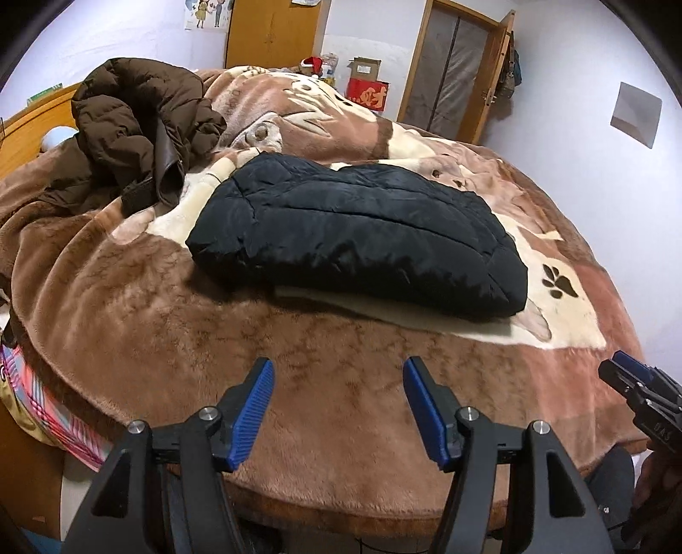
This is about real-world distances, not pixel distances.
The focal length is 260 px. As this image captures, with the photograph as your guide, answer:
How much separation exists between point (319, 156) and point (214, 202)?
41.2 centimetres

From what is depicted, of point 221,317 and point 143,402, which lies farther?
point 221,317

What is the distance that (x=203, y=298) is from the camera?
1.037ft

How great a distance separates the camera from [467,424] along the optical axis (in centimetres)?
6.8

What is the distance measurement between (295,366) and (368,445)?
0.11 meters

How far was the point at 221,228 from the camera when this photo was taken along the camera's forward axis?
0.973 ft

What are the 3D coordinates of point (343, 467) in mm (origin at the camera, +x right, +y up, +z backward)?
(6, -155, -196)

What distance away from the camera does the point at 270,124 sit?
556mm

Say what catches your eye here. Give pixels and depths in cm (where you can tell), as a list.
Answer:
- black quilted jacket (358, 239): 29.5 cm
- brown plush blanket (171, 320): 26.2 cm
- brown puffer coat (137, 128)

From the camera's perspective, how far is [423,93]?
222.0cm

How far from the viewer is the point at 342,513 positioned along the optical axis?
0.17 metres

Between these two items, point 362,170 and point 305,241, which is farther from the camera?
point 362,170

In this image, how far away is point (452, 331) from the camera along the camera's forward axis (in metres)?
0.34

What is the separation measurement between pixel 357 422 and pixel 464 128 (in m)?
3.18

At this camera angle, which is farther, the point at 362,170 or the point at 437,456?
the point at 362,170

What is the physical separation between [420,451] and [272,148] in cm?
67.2

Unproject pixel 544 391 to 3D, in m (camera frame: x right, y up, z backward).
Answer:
(0.309, -0.146, -0.277)

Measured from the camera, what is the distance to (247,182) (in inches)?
14.17
